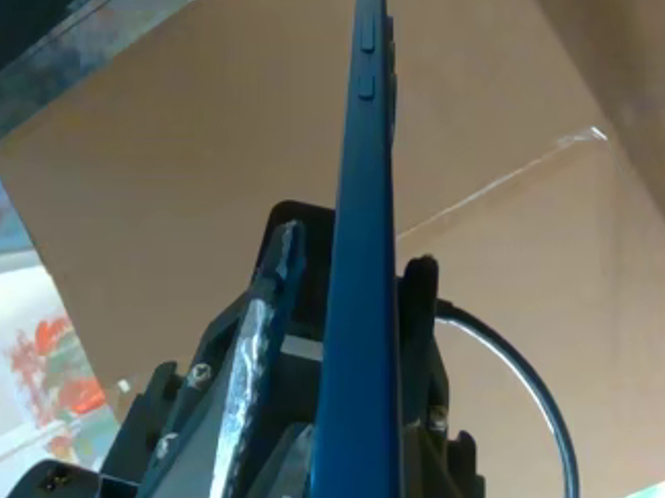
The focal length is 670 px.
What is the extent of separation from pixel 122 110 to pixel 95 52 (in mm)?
153

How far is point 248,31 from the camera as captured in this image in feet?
2.841

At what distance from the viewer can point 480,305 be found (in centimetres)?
81.2

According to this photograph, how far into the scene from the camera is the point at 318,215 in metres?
0.240

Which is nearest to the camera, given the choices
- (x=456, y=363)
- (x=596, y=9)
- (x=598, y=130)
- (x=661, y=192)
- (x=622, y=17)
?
(x=622, y=17)

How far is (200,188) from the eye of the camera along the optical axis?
90.3 centimetres

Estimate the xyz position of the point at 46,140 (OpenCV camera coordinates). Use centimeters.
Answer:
(-41.7, -15.9, 96.9)

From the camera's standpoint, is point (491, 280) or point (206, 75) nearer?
point (491, 280)

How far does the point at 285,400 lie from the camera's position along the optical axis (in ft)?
0.624

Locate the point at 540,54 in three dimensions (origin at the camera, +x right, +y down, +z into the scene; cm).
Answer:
(24.5, -22.9, 77.1)

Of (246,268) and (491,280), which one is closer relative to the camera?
(491,280)

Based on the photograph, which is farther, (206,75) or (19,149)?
(19,149)

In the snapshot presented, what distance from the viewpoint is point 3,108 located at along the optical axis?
1070 millimetres

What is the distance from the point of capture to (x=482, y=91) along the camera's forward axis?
0.791 meters

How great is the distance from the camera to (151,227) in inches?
36.58

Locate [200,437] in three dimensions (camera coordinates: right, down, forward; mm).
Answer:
(-29, 41, 149)

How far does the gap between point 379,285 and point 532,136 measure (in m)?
0.744

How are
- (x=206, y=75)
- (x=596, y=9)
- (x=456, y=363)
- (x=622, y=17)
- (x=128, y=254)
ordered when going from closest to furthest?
1. (x=622, y=17)
2. (x=596, y=9)
3. (x=456, y=363)
4. (x=206, y=75)
5. (x=128, y=254)

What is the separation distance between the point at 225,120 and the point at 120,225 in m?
0.217

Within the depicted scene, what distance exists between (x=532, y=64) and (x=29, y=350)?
9.035ft

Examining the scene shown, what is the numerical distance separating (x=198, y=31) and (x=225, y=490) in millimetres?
828

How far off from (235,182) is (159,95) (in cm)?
16.5

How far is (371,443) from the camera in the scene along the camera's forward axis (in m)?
0.071
